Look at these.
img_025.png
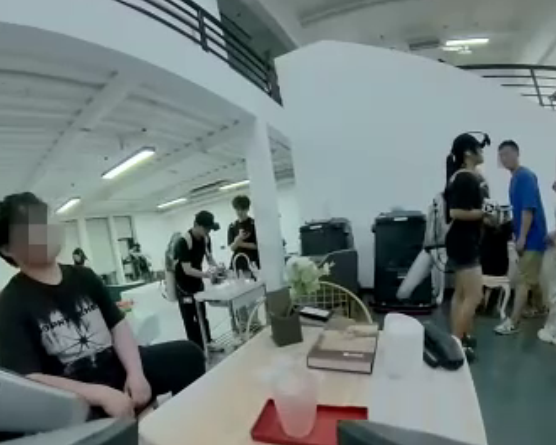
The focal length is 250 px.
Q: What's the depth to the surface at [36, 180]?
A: Its depth is about 2.69 metres.
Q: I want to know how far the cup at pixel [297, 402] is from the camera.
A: The camera is 0.33 metres from the cup at pixel [297, 402].
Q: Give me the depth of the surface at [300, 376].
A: About 0.38 metres.
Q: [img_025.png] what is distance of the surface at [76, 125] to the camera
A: Around 2.15 metres.
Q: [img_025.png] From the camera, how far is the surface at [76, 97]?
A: That's 1.89 metres.
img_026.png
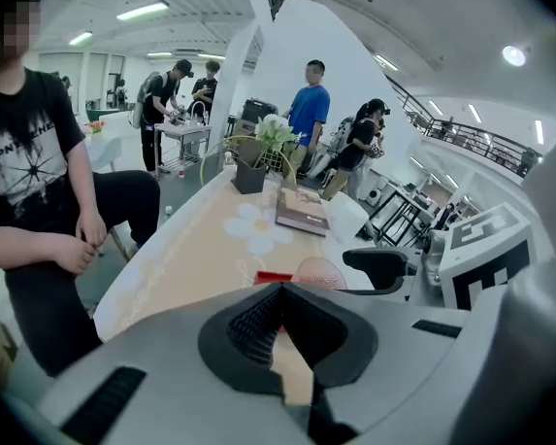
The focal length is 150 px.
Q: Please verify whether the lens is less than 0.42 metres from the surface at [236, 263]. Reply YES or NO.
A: YES
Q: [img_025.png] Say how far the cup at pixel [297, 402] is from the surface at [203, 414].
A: About 0.22 metres.
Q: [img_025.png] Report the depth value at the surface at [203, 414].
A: About 0.40 metres from the camera.
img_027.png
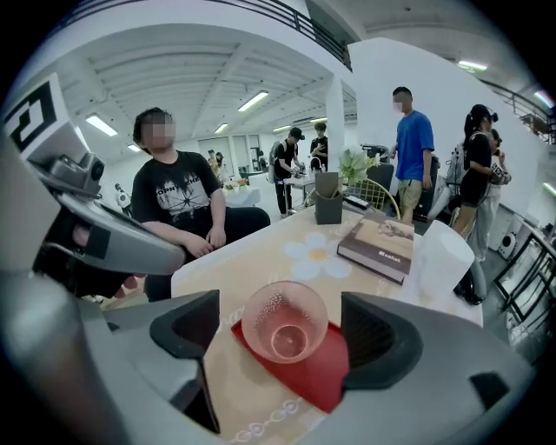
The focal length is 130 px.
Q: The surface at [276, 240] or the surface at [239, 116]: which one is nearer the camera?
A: Should be the surface at [276, 240].
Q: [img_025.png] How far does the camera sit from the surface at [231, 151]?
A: Somewhere near 4.18 metres.
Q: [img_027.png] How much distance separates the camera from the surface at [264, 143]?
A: I'd say 4.32 metres.
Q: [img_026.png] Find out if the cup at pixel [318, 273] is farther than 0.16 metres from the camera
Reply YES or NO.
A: YES
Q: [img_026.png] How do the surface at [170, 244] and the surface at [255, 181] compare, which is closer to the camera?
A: Closer: the surface at [170, 244]
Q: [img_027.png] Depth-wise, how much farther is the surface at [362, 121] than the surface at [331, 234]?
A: Roughly 1.58 metres.
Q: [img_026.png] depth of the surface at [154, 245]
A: Looks like 0.23 metres.
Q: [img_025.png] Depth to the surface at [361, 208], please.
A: 3.23 metres or so.
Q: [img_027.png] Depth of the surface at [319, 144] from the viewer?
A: It's roughly 2.20 metres from the lens.
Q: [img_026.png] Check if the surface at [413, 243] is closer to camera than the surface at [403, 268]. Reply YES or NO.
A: NO
